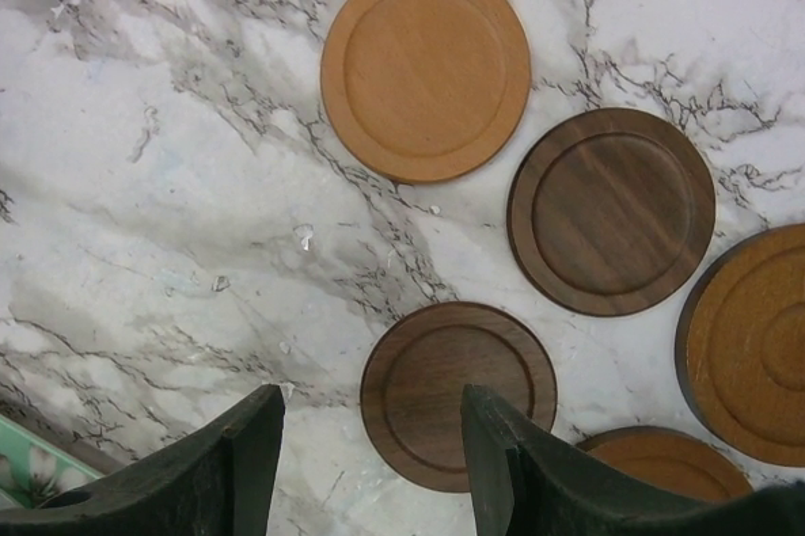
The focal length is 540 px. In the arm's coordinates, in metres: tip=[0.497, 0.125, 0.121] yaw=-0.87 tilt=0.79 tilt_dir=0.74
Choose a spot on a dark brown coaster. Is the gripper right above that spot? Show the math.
Dark brown coaster: at (445, 346)
Where the gripper would land: (385, 349)
Error right in the image ~ 0.027 m
Error up in the image ~ 0.001 m
Image right, in the arm's axes = (cos(yaw), sin(yaw)) = (cos(-0.87), sin(-0.87)) = (0.645, -0.764)
Image up, in the arm's axes = (-sin(yaw), cos(yaw)) = (0.764, 0.645)
Move = error right * image right + error up * image up = 0.027 * (0.645, -0.764) + 0.001 * (0.764, 0.645) = (0.018, -0.020) m
Target = tip + move = (0.497, 0.125) + (0.018, -0.020) = (0.515, 0.105) m
Length of the move = sqrt(0.018**2 + (-0.020)**2) = 0.027 m
Lined up (within 0.02 m)? 0.027 >= 0.02, so no
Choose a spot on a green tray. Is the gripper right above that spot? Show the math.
Green tray: at (0, 453)
Where the gripper would land: (385, 349)
Error right in the image ~ -0.190 m
Error up in the image ~ -0.052 m
Image right, in the arm's axes = (cos(yaw), sin(yaw)) = (cos(-0.87), sin(-0.87)) = (0.645, -0.764)
Image up, in the arm's axes = (-sin(yaw), cos(yaw)) = (0.764, 0.645)
Move = error right * image right + error up * image up = -0.190 * (0.645, -0.764) + (-0.052) * (0.764, 0.645) = (-0.162, 0.112) m
Target = tip + move = (0.497, 0.125) + (-0.162, 0.112) = (0.335, 0.237) m
Length of the move = sqrt((-0.162)**2 + 0.112**2) = 0.197 m
Lined up (within 0.02 m)? 0.197 >= 0.02, so no
